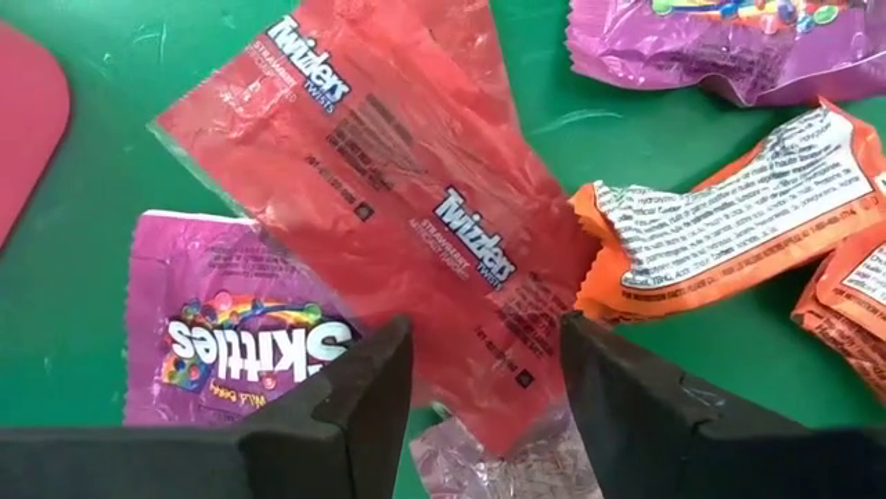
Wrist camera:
Is the magenta packet at 238,327 left or right of the gripper, and by how much? No need to be exact.
Left by 64 mm.
Is the orange-and-white packet at 697,244 left or right of the gripper, and by how much? No need to be exact.
Right by 45 mm.
How far off is the magenta packet at 238,327 from whoever took this picture? No need to be exact.
116 mm.
